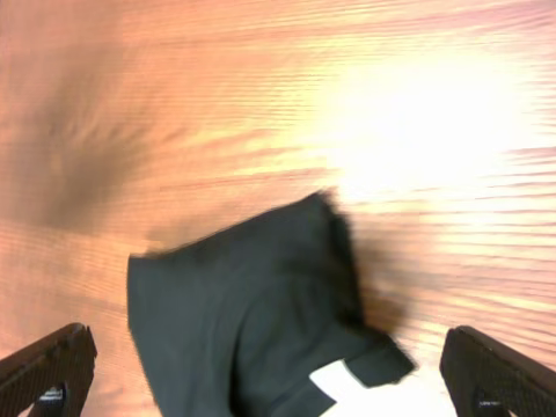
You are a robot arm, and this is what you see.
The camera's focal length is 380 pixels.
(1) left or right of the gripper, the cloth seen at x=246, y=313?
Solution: Left!
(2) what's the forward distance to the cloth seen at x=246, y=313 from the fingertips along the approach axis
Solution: 0.162m along the approach axis.
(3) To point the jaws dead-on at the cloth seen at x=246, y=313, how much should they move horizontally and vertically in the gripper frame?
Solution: The gripper should go 0.018m left and 0.127m down.
